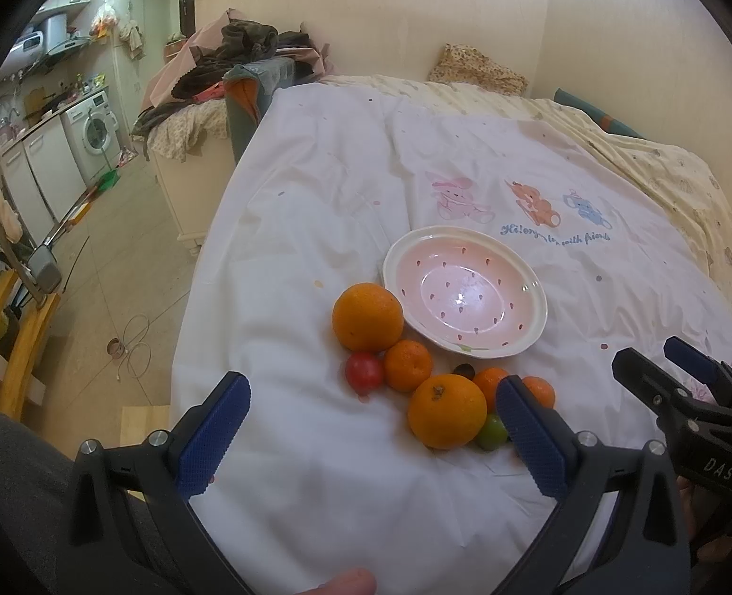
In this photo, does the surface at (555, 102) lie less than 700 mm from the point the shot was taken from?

no

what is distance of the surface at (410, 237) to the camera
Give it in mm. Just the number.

353

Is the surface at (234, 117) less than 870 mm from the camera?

yes

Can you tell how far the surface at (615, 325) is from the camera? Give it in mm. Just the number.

297

